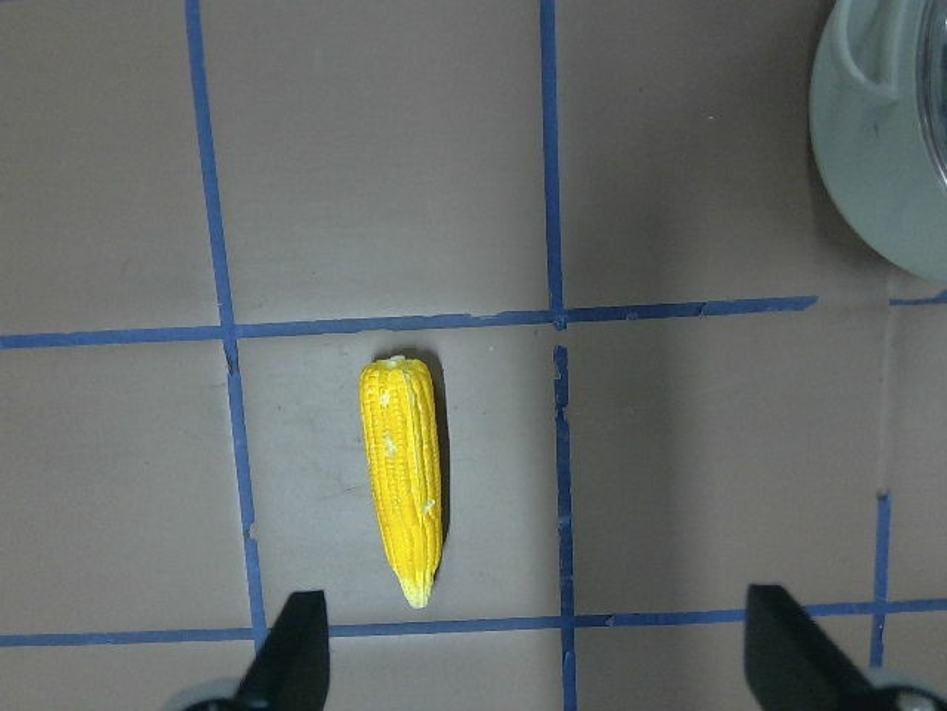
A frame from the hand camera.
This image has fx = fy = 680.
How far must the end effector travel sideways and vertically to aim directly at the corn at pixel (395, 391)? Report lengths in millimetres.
left 67, then up 4
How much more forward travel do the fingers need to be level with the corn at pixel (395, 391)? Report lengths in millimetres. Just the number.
297
